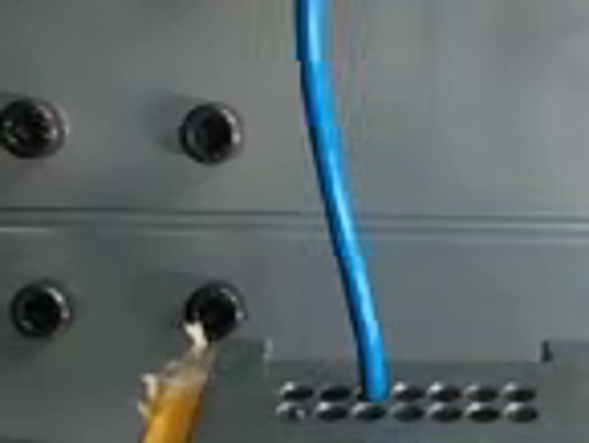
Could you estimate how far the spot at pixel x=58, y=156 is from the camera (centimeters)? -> 20.9 cm
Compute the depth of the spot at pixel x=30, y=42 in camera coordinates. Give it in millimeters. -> 207 mm
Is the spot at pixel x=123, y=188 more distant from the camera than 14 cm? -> Yep
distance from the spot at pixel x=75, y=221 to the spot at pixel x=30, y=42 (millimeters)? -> 30 mm
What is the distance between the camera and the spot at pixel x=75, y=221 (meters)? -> 0.210 m
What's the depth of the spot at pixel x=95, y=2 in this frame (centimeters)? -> 20.4 cm
